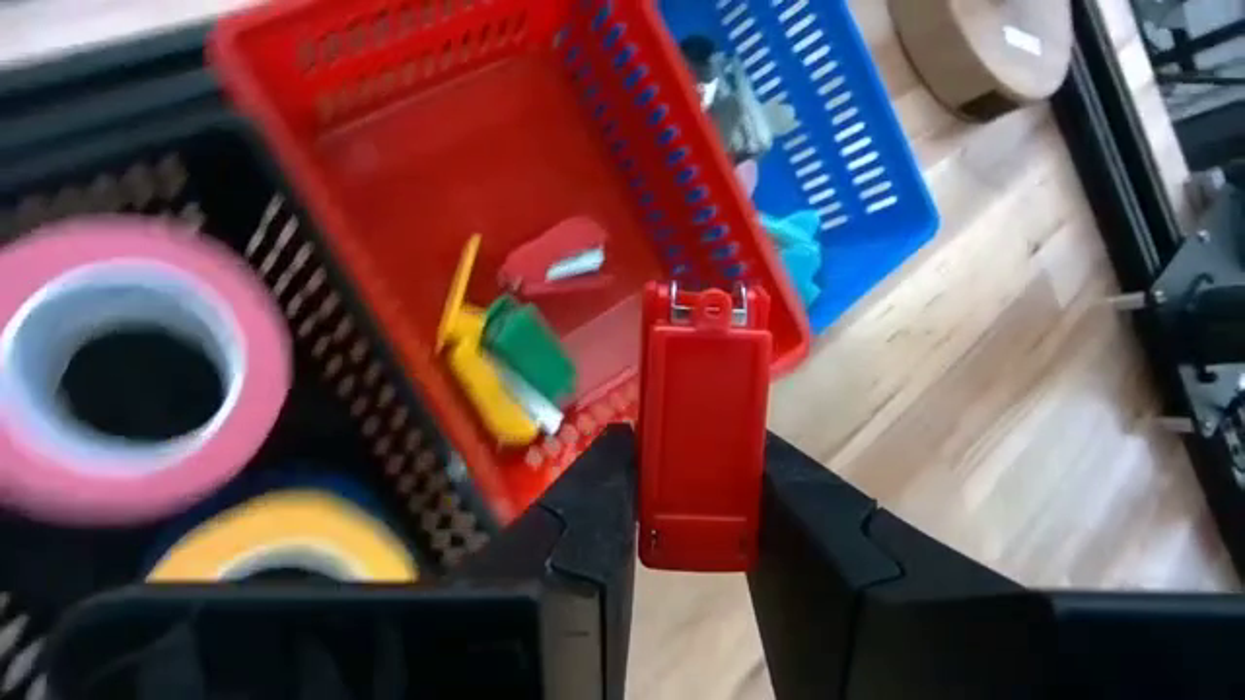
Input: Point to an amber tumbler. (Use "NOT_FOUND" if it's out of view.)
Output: NOT_FOUND
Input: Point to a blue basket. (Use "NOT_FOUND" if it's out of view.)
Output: (856, 156)
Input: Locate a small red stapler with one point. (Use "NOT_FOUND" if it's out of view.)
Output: (703, 389)
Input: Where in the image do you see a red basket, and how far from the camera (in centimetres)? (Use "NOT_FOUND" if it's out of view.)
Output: (370, 117), 20.7 cm
